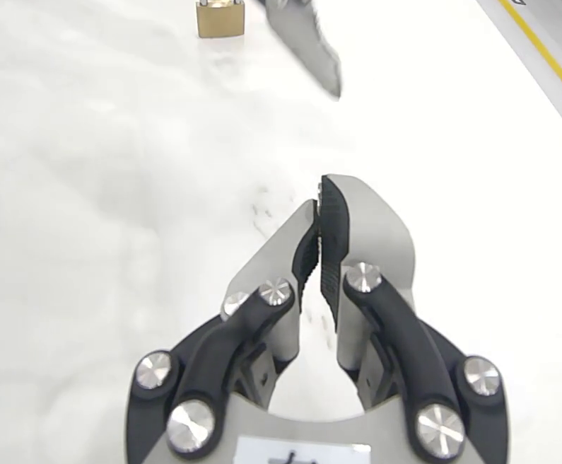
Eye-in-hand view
What distance is the surface at column 500, row 226 from the camera at? No need to be exact. 27cm
Find a brass padlock. Give the pixel, then the depth in cm. column 222, row 15, 31cm
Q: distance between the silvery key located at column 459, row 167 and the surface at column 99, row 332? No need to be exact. not in the image
How far is the surface at column 127, row 322 from where the picture was taken? No need to be exact. 21cm
